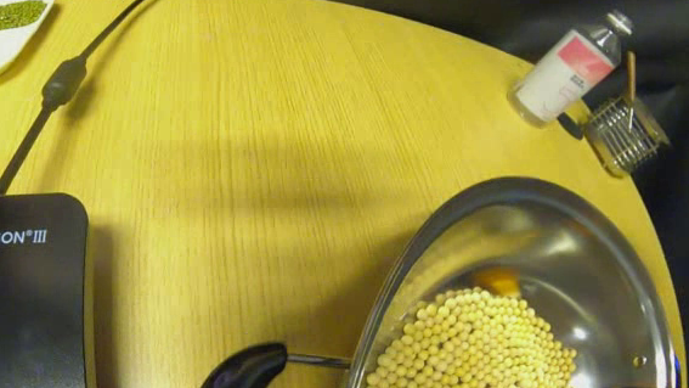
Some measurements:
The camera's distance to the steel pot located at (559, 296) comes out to 23 centimetres.
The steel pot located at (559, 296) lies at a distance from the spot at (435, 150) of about 15 centimetres.
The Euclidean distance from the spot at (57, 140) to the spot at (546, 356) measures 34 centimetres.
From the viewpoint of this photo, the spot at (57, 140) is 18 centimetres away.
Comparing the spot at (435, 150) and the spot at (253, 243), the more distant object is the spot at (435, 150).
